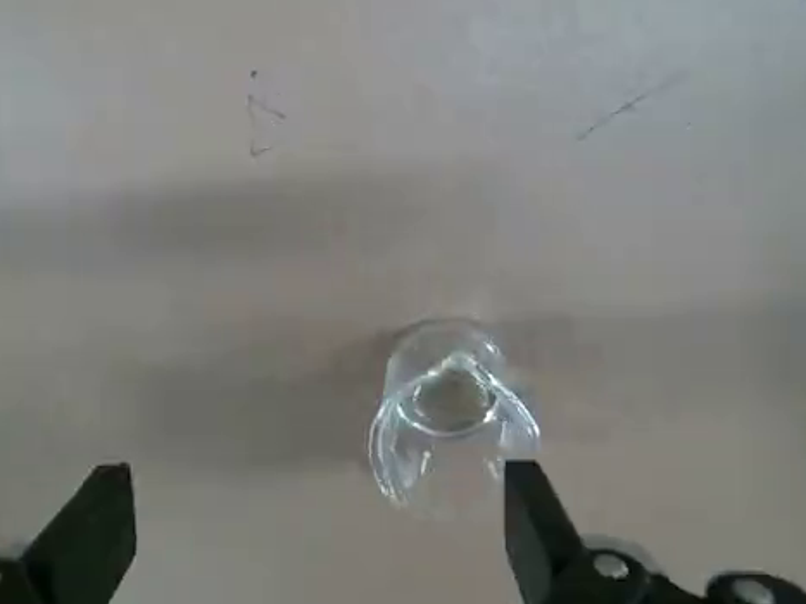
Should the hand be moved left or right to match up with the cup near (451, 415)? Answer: right
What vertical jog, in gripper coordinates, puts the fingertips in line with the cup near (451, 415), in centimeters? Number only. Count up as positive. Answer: -2.6
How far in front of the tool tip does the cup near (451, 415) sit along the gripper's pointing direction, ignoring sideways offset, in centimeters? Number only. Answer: 9.9
